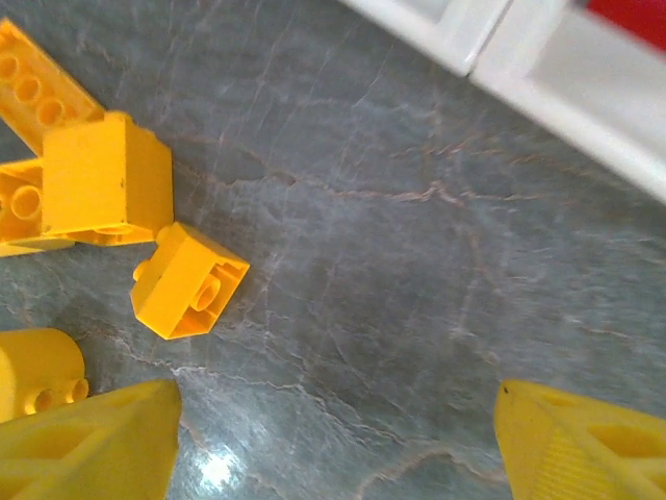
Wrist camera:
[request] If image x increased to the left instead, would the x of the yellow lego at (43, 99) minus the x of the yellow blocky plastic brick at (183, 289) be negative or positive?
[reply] positive
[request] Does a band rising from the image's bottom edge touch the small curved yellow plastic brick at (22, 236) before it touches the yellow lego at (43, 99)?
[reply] yes
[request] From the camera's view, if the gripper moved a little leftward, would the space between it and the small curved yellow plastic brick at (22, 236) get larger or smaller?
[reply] smaller
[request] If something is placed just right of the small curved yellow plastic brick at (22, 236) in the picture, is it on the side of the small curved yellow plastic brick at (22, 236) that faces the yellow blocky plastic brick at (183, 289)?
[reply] yes
